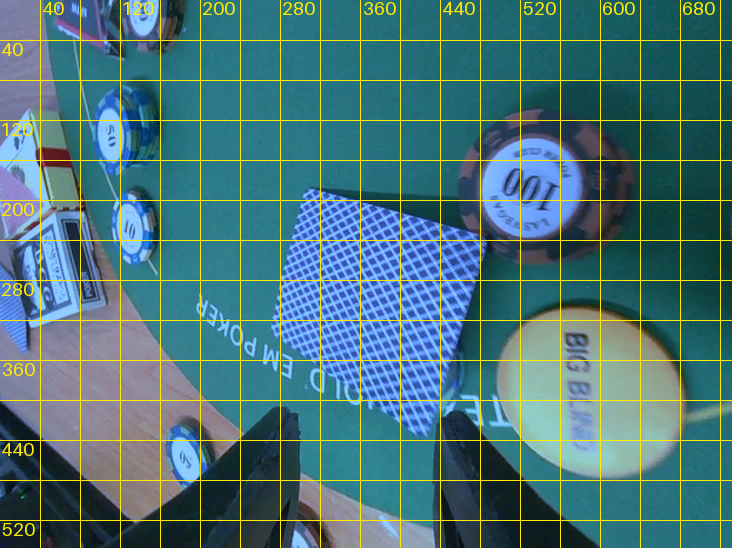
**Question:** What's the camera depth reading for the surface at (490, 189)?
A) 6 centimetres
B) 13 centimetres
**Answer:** B) 13 centimetres

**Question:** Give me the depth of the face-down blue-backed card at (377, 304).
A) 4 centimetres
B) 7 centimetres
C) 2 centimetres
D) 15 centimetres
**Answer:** D) 15 centimetres

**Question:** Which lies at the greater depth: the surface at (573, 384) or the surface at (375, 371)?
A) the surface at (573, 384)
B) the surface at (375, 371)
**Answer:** B) the surface at (375, 371)

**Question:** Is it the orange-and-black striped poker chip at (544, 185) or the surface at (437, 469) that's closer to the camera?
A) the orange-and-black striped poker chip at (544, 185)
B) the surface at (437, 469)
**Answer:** B) the surface at (437, 469)

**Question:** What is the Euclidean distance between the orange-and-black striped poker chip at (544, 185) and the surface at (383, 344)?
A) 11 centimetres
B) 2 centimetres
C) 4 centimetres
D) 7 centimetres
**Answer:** D) 7 centimetres

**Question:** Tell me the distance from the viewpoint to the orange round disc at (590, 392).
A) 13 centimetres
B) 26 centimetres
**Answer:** A) 13 centimetres

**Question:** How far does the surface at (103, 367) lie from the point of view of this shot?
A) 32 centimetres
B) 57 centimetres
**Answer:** A) 32 centimetres

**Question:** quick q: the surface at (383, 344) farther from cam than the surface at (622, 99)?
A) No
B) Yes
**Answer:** B) Yes

